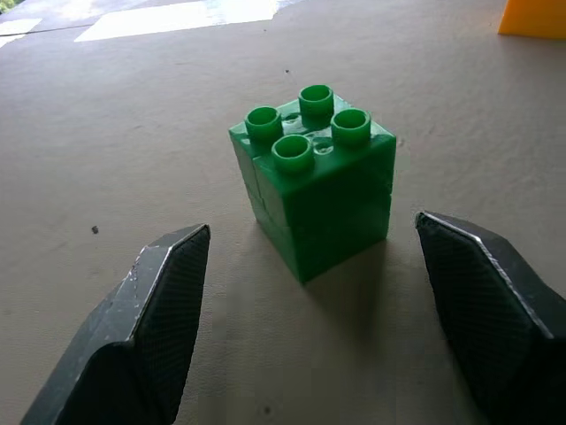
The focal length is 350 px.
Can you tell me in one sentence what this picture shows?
A green toy block with four round studs on top sits on a greyish-brown surface between two dark gripper fingers.
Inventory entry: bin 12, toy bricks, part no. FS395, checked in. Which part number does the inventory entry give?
FS395
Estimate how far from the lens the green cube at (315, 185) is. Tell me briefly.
That's 7.9 cm.
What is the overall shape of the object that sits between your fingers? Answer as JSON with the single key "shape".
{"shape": "cube-like"}
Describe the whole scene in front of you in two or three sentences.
A green studded block stands on a flat, greyish-brown surface with a few small dark specks on it. My two dark gripper fingers reach in from the lower left and lower right, on either side of the block. Part of an orange object shows in the top right corner, and there are bright white patches near the top left.
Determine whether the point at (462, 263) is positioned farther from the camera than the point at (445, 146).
Nope
